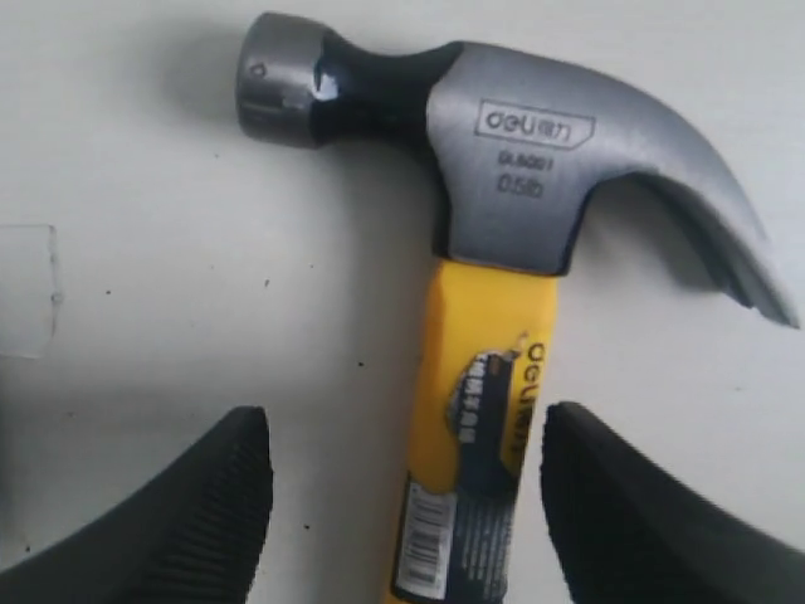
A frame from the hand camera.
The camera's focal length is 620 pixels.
do i go right to grab the hammer? (Y/N)
Answer:
Y
tcp to the hammer along the approach axis, how far
Answer in mm. Number only.
Answer:
10
